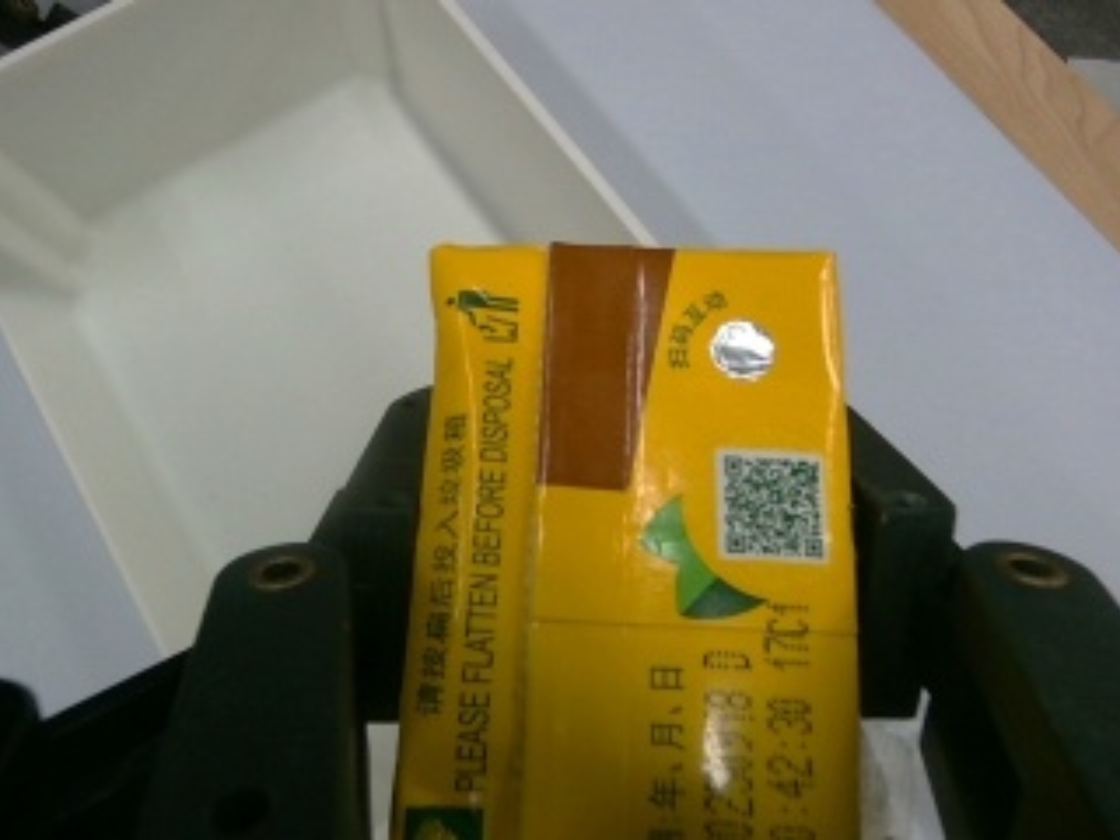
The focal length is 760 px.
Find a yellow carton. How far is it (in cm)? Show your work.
Pixel: (628, 705)
Opposite edges: (418, 542), (848, 542)
Size in the image = 848 - 418 = 430 px
True size: about 4.2 cm
Depth = focal length * true size / size in the image = 760 * 4.2 / 430 = 7.4 cm
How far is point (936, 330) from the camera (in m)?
0.313
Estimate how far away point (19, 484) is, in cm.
30.4
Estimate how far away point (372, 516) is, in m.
0.076
